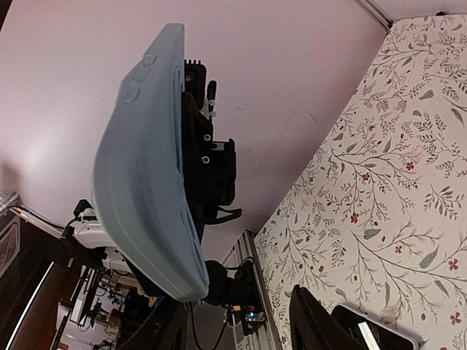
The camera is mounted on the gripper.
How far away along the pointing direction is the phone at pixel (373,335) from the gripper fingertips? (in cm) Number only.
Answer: 6.1
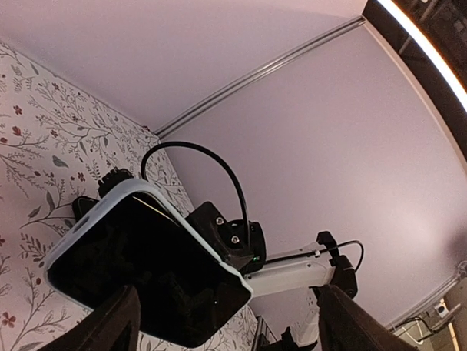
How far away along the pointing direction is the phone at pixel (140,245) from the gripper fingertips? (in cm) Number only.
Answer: 3.1
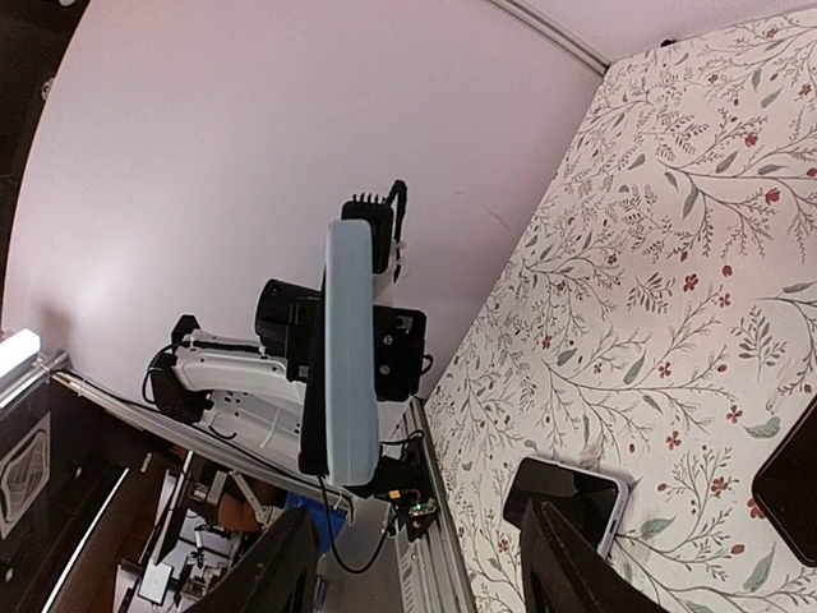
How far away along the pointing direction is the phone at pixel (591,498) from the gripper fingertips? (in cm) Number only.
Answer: 15.0
